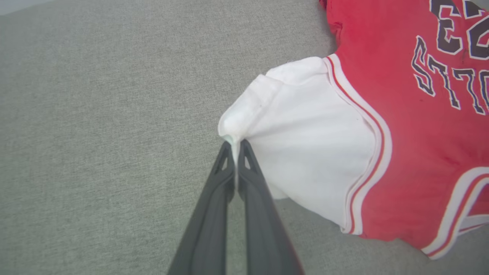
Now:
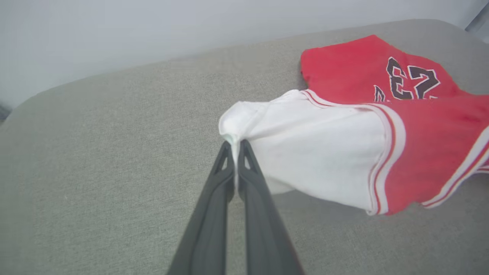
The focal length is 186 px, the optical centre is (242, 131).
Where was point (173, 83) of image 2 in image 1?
[139, 11]
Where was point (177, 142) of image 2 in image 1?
[139, 87]
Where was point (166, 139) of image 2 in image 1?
[124, 83]
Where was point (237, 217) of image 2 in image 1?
hidden
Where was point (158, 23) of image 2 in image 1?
out of view
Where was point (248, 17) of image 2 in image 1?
out of view
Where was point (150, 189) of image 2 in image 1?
[99, 149]
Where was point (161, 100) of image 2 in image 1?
[121, 32]
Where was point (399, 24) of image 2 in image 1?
out of view
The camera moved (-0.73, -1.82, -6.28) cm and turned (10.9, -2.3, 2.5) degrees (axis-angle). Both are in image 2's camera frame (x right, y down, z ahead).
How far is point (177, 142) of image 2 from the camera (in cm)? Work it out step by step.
In image 1: (139, 87)
Lens distortion: small
Without the rotation = (139, 87) rotated by (-10.9, 2.3, -2.5) degrees = (150, 128)
Shift in x = 150 - 177 = -27 px
Pixels from centre = 150 - 242 = -92 px
Depth = (focal length · move right - pixels from centre · move ahead) / shift = (186 · (-0.73) - (-92) · (-6.28)) / (-27) = (-135.78 - 577.76) / (-27) = -713.54 / (-27) = 26.4 cm
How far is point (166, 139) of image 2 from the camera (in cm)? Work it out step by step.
In image 1: (124, 83)
Lens distortion: small
Without the rotation = (124, 83) rotated by (-10.9, 2.3, -2.5) degrees = (136, 125)
Shift in x = 136 - 166 = -30 px
Pixels from centre = 136 - 242 = -106 px
Depth = (focal length · move right - pixels from centre · move ahead) / shift = (186 · (-0.73) - (-106) · (-6.28)) / (-30) = (-135.78 - 665.68) / (-30) = -801.46 / (-30) = 26.7 cm
